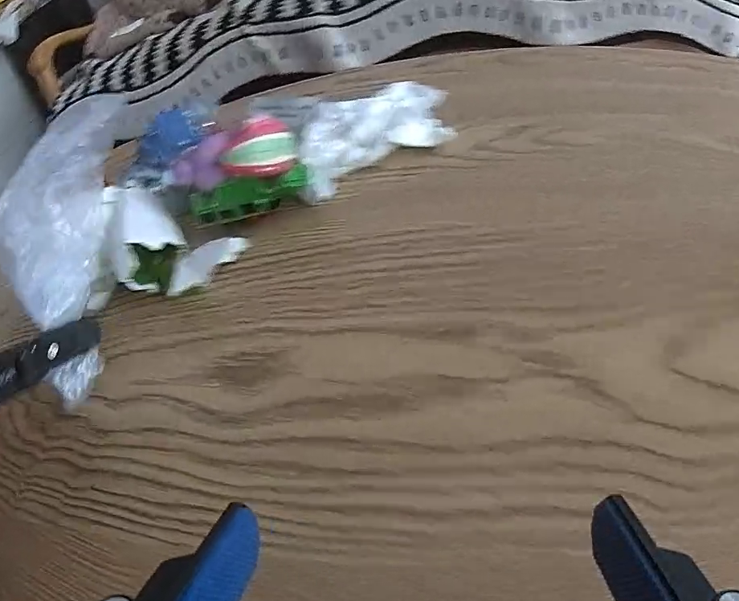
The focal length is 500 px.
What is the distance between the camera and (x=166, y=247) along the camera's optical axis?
0.883 feet

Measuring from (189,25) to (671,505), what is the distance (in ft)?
3.968

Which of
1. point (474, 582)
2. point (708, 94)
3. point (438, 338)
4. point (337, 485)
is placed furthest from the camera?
point (708, 94)

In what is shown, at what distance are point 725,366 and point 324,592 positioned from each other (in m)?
0.177

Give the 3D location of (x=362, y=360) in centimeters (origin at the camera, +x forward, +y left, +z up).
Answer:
(20.8, 0.3, -2.5)

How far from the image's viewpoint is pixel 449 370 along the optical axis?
19.3 centimetres

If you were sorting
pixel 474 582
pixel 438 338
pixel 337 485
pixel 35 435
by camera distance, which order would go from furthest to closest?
1. pixel 35 435
2. pixel 438 338
3. pixel 337 485
4. pixel 474 582

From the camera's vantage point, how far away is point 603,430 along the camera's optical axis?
0.517 feet

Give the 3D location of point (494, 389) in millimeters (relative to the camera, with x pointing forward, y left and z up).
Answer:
(182, -48, -33)

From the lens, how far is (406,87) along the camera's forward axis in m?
0.322

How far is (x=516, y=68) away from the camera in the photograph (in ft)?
1.283

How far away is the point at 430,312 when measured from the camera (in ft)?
0.712

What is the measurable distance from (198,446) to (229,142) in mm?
171

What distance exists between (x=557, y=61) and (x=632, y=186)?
0.702 feet

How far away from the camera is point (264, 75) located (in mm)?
917

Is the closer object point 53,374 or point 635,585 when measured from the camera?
point 635,585

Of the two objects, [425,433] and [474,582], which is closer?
[474,582]

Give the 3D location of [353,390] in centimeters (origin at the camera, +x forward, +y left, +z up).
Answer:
(19.9, 0.7, -3.6)

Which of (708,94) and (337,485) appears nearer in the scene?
(337,485)

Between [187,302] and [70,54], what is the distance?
1.311 m

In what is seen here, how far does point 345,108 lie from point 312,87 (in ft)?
0.601

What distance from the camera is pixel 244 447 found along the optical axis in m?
0.194

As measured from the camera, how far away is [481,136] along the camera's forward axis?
1.032ft
